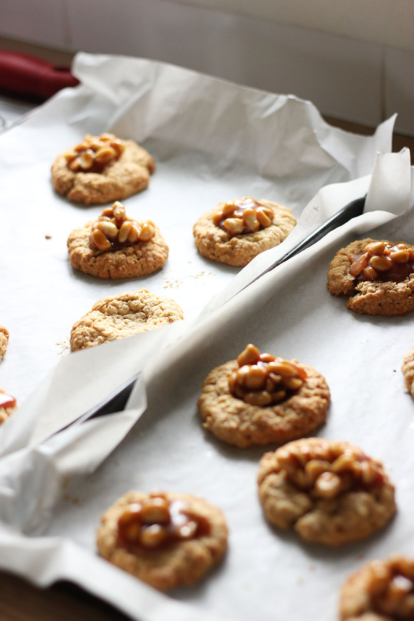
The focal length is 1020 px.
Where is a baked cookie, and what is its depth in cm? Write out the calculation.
Location: (324, 491)
Edges: (259, 475), (395, 508)
Span in pixels = sqrt((395 - 259)**2 + (508 - 475)**2) = 140 px
Real span ~ 6.5 cm
Distance from the camera = focal length * real span / span in pixels = 1020 * 6.5 / 140 = 47.4 cm
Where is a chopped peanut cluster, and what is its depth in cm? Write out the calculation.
Location: (328, 468)
Edges: (276, 461), (384, 475)
Span in pixels = sqrt((384 - 276)**2 + (475 - 461)**2) = 109 px
Real span ~ 5.1 cm
Distance from the camera = focal length * real span / span in pixels = 1020 * 5.1 / 109 = 47.7 cm
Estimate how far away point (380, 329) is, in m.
0.590
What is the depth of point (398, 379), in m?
0.549
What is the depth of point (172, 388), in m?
0.542
